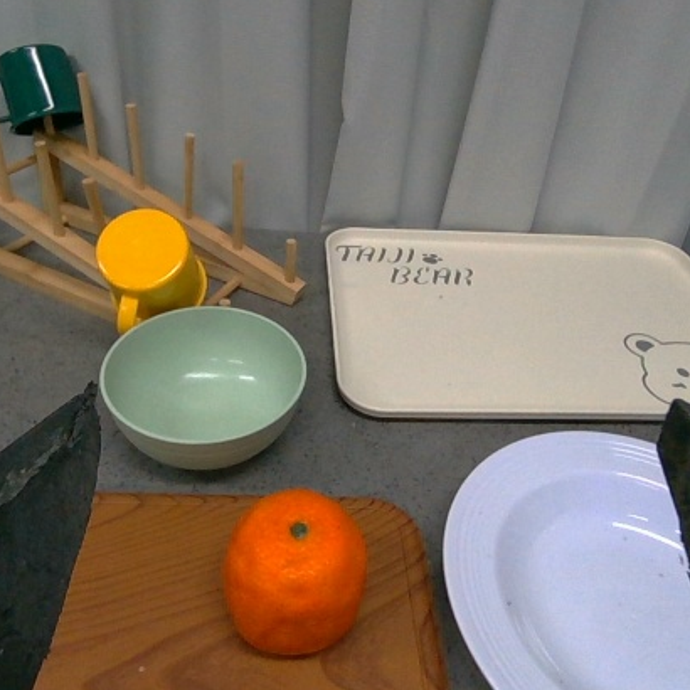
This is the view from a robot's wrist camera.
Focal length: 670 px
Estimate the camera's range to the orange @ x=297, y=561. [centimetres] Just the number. 30.6
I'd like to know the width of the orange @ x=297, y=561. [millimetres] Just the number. 67
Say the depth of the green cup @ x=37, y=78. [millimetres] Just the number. 623
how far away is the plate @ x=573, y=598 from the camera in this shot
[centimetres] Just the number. 37.9
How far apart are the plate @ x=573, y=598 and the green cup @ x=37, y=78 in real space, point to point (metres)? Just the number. 0.603
